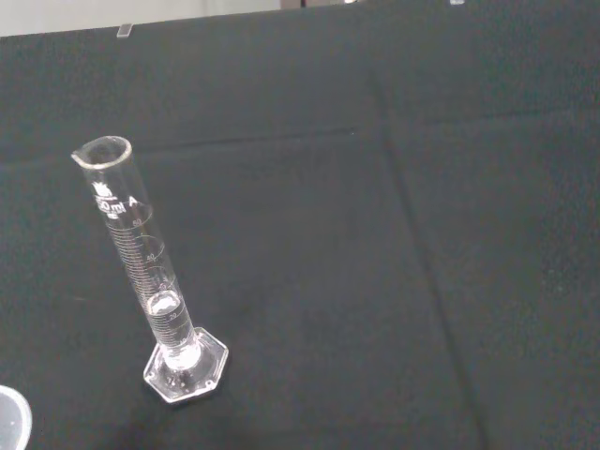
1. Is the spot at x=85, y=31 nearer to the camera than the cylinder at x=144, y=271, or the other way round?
the cylinder at x=144, y=271
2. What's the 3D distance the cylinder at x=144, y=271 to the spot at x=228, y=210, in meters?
0.218 m
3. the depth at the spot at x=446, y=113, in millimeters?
645 mm
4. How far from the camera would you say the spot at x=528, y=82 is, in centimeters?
68.0 cm
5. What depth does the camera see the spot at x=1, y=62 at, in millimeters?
812 mm
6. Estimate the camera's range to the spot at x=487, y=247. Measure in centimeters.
49.4 cm
